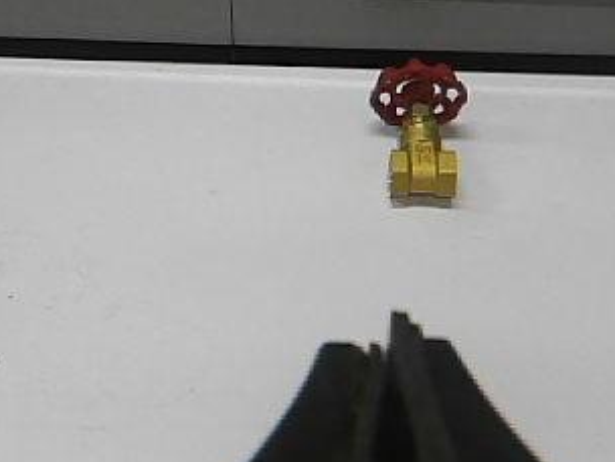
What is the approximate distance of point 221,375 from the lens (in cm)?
42.5

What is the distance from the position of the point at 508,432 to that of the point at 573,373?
13.50 inches

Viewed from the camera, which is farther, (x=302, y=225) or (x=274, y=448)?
(x=302, y=225)

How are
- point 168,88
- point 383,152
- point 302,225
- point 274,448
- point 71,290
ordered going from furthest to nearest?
point 168,88 > point 383,152 > point 302,225 > point 71,290 > point 274,448

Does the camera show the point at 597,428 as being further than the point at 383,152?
No

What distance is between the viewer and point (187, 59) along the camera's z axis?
0.600m

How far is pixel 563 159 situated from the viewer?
1.747 feet

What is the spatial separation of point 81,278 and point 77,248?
0.068ft

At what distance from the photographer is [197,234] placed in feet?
1.608

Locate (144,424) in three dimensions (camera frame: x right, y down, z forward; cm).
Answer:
(-6.5, 7.7, 40.8)

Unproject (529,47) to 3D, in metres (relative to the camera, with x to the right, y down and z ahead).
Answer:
(0.134, -0.111, 0.589)

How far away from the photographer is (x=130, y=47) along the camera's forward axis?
0.599 m

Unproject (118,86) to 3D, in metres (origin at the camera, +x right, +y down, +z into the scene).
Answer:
(-0.109, -0.084, 0.580)

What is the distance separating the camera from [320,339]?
0.440 m

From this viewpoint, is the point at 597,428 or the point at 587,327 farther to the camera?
the point at 587,327

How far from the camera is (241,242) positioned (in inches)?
19.15

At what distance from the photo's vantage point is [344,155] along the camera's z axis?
1.758 feet

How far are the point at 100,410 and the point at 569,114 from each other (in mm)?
310

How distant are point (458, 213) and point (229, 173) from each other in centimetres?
12.2

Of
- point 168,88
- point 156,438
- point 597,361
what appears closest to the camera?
point 156,438

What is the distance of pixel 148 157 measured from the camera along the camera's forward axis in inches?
21.02

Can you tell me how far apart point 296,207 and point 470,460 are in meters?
0.415

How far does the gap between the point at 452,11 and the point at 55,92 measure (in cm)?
23.3
